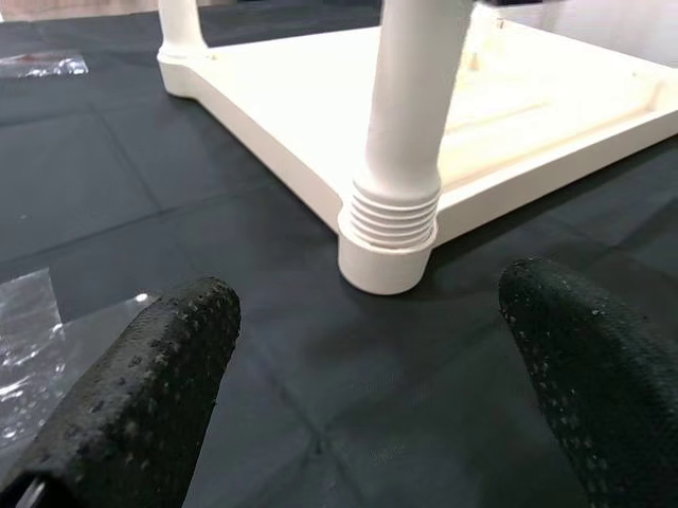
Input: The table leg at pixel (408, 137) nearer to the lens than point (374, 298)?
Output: yep
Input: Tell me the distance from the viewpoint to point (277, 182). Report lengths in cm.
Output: approx. 30.4cm
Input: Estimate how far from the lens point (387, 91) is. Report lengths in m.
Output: approx. 0.174m
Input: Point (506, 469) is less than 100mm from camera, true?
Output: nope
